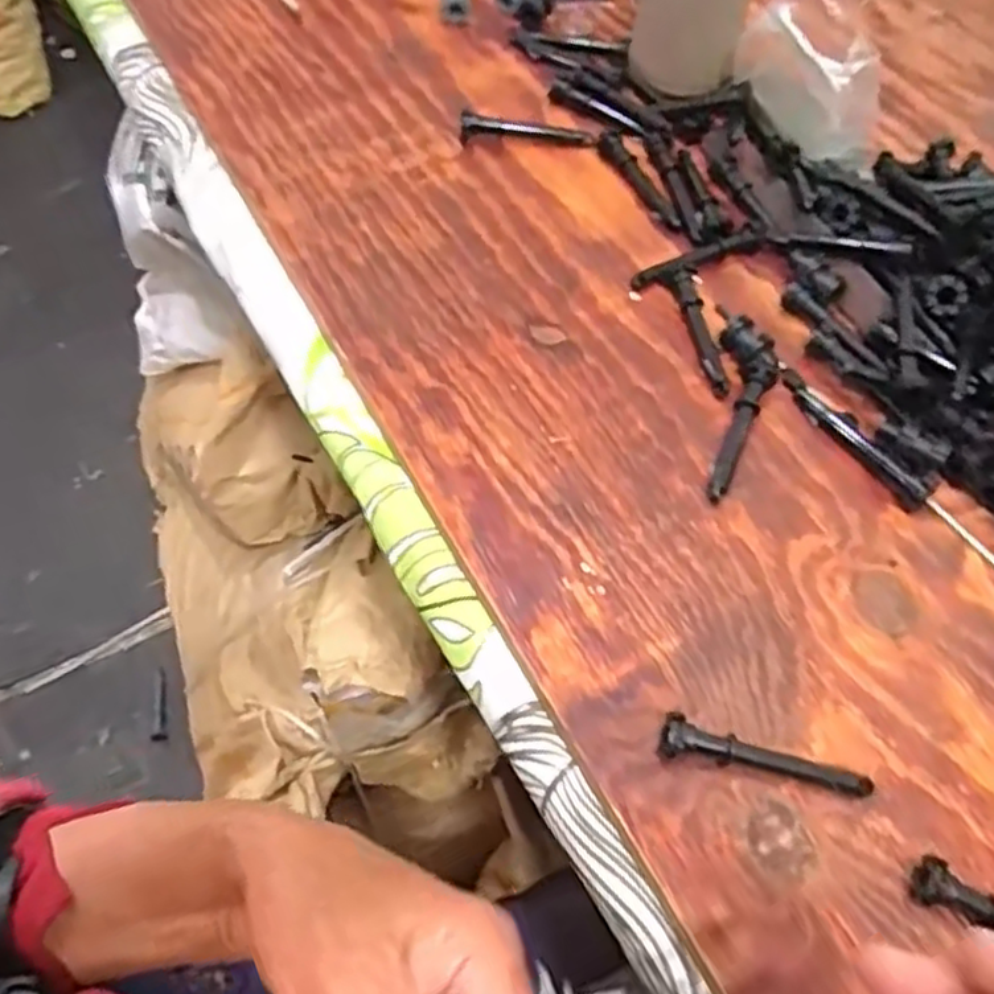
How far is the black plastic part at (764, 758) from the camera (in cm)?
39.5
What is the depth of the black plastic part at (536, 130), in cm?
63.1
